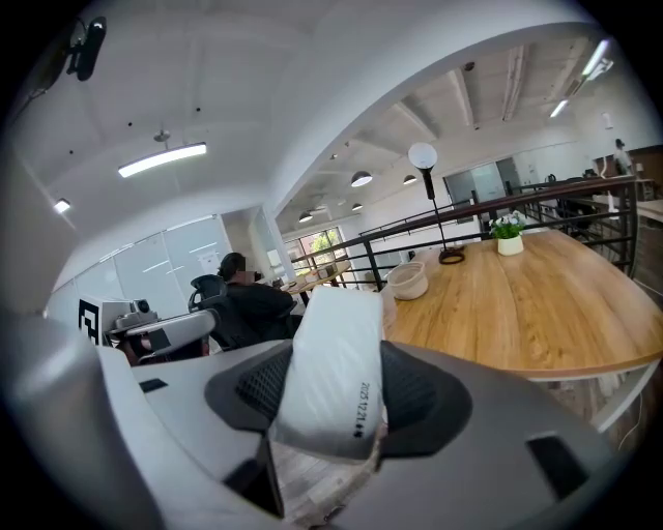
Would the surface at [263, 149] be more than 6 feet from the camera in this shot? Reply YES or NO. -> YES
Checking: how far is the surface at [230, 201] from my camera right now (feet)? -> 9.0 feet
If I'm looking through this camera, how far away is the tissue pack (feet)? It may not be in the frame, in which case answer null. -> 0.3 feet
